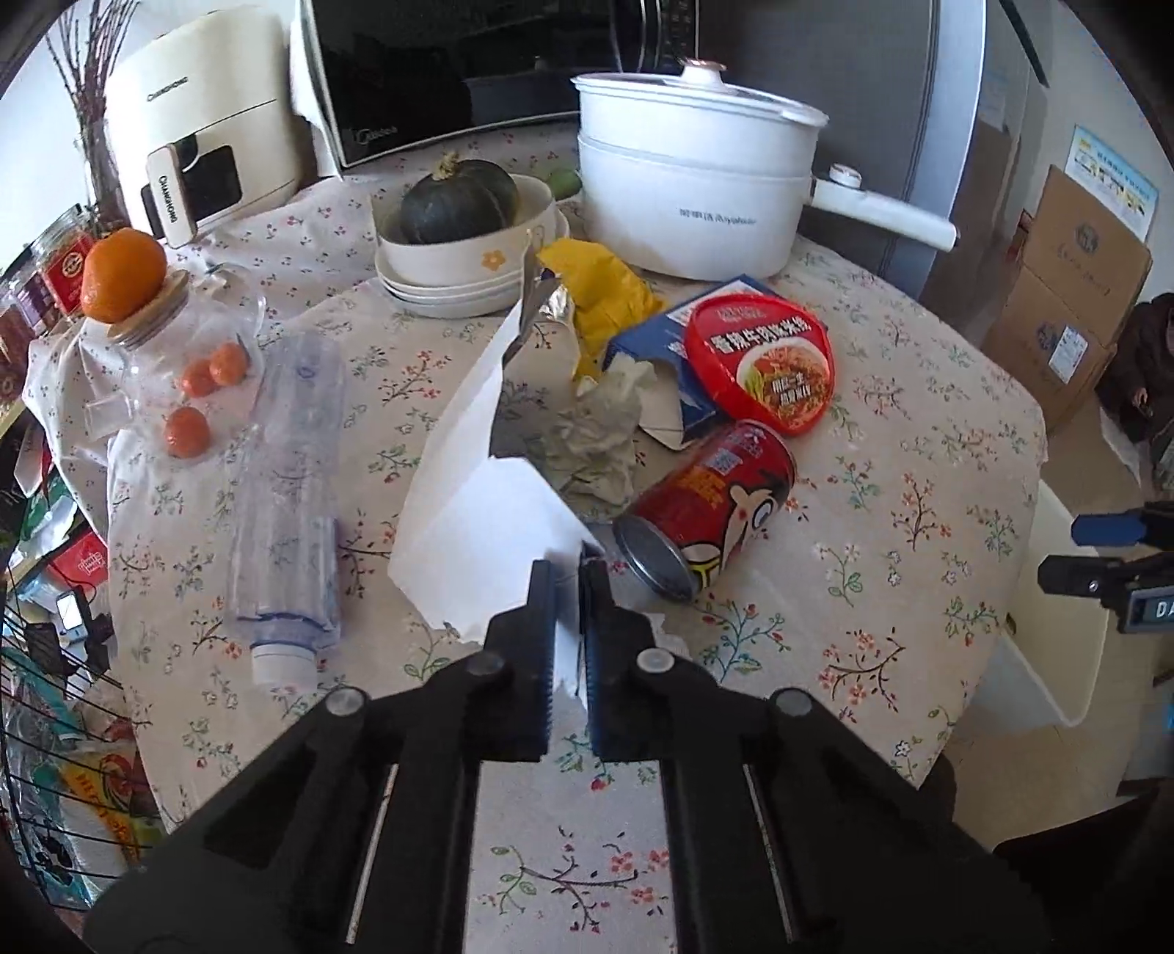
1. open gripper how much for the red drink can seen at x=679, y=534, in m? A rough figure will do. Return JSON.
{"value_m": 0.04}
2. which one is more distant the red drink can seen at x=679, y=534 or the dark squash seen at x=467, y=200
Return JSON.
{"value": "dark squash"}
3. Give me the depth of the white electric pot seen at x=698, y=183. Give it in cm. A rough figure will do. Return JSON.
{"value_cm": 29}
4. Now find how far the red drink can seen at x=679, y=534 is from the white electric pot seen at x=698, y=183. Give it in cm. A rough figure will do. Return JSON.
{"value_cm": 27}
